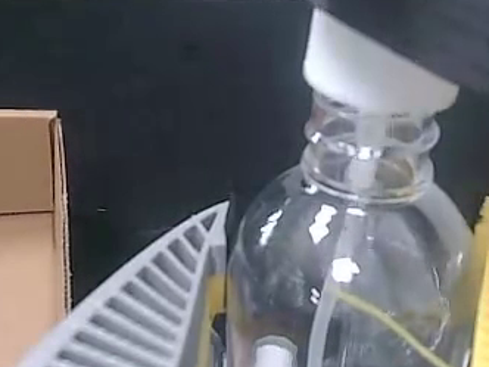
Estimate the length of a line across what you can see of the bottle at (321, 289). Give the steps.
Real span ≈ 3.7 cm
Edge pixels: (229, 289), (452, 289)
Apparent span = 452 - 229 = 223 px
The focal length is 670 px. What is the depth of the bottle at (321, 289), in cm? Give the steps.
Depth = focal length * real span / apparent span = 670 * 3.7 / 223 = 11.1 cm
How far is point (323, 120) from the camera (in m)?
0.11
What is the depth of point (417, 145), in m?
0.11
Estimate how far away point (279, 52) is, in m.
0.50
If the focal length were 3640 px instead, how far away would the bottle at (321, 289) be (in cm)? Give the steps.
Depth = focal length * real span / apparent span = 3640 * 3.7 / 223 = 60.4 cm
